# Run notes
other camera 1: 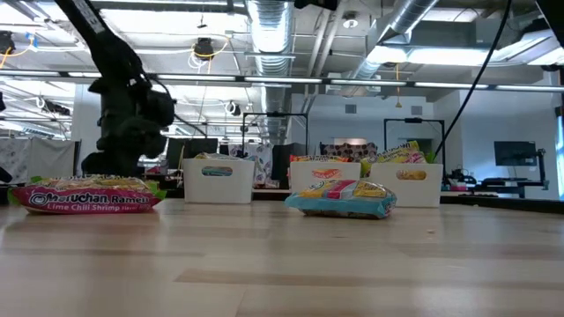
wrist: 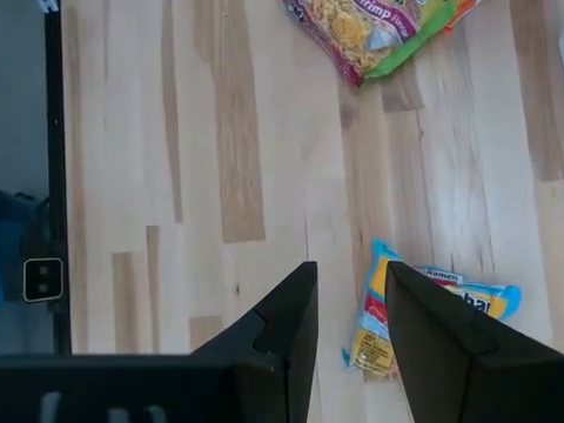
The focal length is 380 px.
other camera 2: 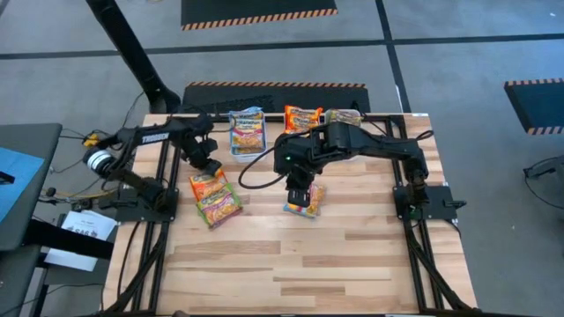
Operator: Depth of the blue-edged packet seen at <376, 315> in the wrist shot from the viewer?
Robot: ~329 mm
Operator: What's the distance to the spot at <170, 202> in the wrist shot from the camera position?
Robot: ~419 mm
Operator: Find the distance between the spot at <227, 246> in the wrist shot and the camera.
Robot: ~401 mm
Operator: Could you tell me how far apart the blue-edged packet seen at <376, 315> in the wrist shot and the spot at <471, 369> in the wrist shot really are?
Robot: ~287 mm
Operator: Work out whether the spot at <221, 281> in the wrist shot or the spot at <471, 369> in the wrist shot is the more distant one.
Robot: the spot at <221, 281> in the wrist shot
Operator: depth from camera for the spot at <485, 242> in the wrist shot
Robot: ~341 mm
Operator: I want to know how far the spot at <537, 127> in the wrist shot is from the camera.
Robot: ~338 mm
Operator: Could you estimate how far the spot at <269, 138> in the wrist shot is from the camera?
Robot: ~399 mm
